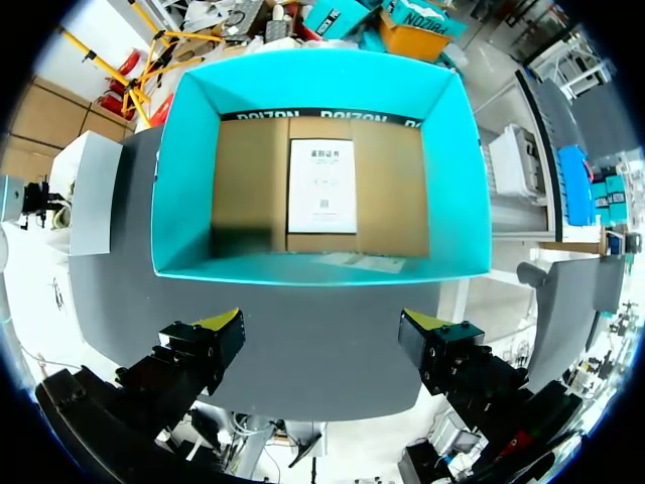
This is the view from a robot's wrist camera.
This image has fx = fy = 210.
How far off is the shoebox at (348, 186) from whoever took this picture? A rough figure will do. Write numbers in words.
Thirty-four centimetres.
Grasp planning: width of the white card at (320, 170)? A rough figure will do. Write numbers in words.
Eleven centimetres.
Need depth of the teal box at (218, 91) from the camera. A rough figure will do. Write numbers in words.
Twenty-five centimetres.
How long would a straight line from the shoebox at (348, 186) to the teal box at (218, 91) be? A rough figure will do. Write numbers in words.
Twenty-seven centimetres.
